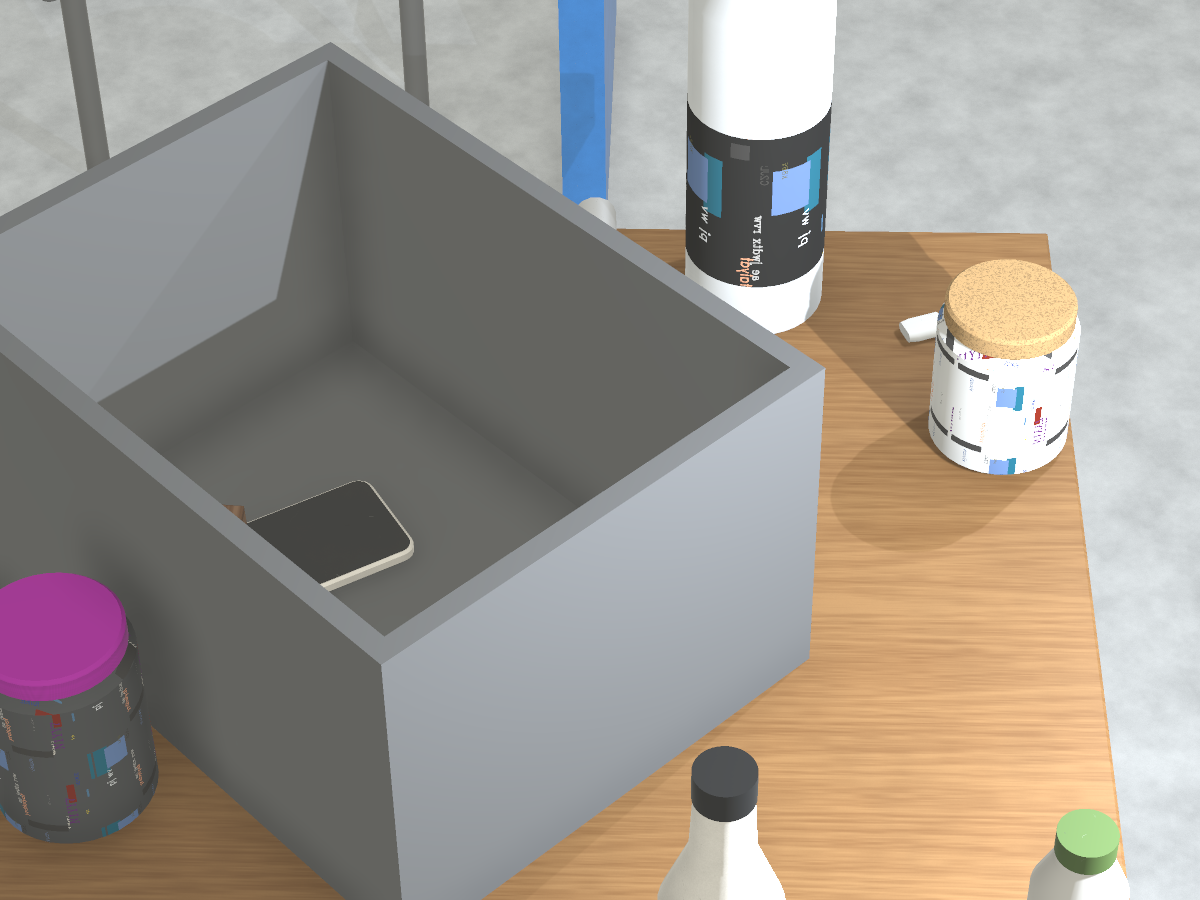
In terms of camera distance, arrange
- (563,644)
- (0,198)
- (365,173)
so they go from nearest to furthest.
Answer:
(563,644) → (365,173) → (0,198)

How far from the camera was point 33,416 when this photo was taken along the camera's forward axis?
1.57m

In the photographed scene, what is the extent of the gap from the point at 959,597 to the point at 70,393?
529 millimetres

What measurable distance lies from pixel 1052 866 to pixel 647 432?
0.37m

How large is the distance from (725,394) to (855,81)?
6.723ft

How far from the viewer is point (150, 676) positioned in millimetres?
1629

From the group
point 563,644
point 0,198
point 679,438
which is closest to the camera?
point 563,644

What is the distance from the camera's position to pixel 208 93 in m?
3.59

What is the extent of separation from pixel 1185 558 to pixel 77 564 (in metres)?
1.63

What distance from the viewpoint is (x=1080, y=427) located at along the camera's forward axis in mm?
3149

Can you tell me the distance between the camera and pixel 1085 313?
3.28m

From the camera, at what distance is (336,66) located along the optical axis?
1.74 meters

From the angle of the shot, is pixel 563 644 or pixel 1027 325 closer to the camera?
pixel 563 644

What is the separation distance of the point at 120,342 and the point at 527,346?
23.7cm

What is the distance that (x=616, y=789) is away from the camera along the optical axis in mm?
1616

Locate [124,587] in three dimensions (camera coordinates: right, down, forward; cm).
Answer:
(-25.3, 7.3, 159.3)

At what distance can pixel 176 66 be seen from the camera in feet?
11.92

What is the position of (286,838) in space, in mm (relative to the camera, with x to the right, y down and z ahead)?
(-167, 207, 1595)

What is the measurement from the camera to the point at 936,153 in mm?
3493

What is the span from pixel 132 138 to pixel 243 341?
1.77 m

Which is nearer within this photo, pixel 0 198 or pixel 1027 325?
pixel 1027 325

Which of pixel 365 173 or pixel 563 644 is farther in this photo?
pixel 365 173

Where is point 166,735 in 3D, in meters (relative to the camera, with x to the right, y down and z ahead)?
(-0.239, 0.158, 1.655)
